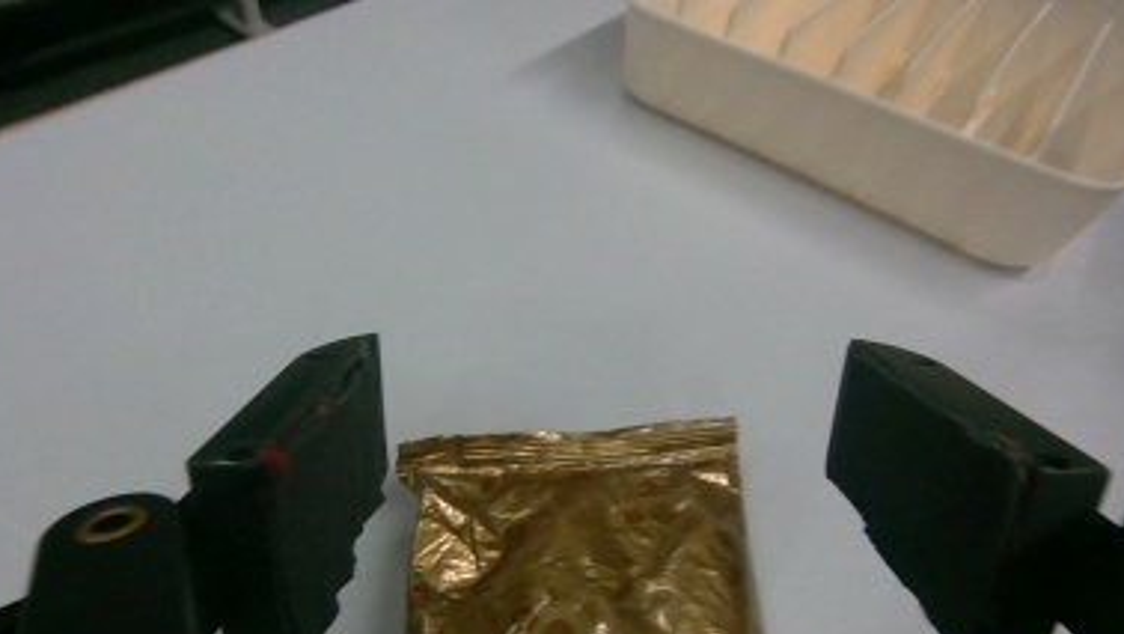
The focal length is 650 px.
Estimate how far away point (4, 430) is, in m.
0.190
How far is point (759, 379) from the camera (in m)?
0.226
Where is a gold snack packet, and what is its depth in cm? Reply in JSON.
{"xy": [584, 614], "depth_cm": 14.5}
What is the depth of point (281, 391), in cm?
8.0
